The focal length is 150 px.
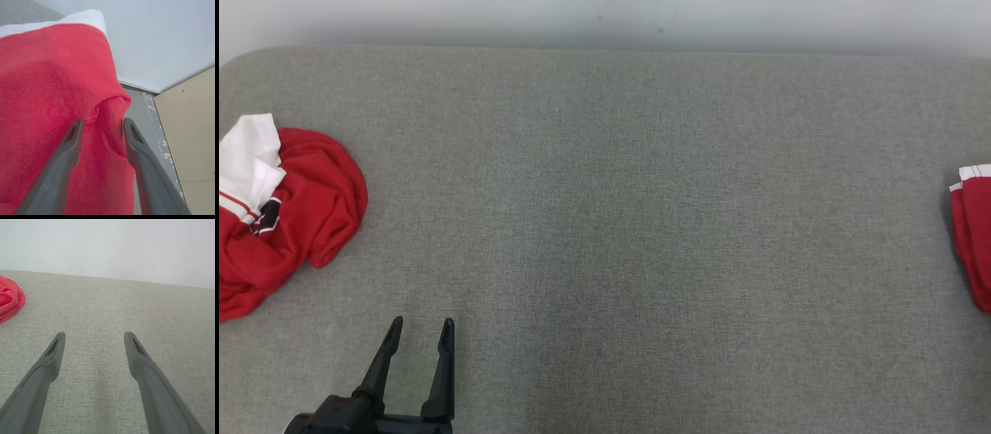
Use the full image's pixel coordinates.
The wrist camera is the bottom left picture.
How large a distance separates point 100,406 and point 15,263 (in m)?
0.568

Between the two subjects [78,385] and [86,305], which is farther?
[86,305]

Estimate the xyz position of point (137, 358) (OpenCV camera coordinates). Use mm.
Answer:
(17, 18, 82)

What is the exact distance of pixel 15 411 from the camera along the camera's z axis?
0.170 ft

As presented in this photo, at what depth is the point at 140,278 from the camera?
58.7cm

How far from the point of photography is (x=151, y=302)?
0.967 ft

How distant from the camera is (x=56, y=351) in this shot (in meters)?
0.085

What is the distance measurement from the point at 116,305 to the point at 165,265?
415 mm

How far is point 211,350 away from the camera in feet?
0.701

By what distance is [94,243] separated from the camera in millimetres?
496

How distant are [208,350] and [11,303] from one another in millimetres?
278

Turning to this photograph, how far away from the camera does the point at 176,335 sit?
22.5cm

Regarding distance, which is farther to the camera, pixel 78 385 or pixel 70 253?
pixel 70 253

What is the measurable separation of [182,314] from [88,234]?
1.303ft

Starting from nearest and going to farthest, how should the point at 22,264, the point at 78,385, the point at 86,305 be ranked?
the point at 78,385 → the point at 86,305 → the point at 22,264

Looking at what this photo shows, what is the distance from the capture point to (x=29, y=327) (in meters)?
0.190

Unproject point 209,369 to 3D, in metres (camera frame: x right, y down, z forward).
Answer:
(0.128, 0.054, 0.188)
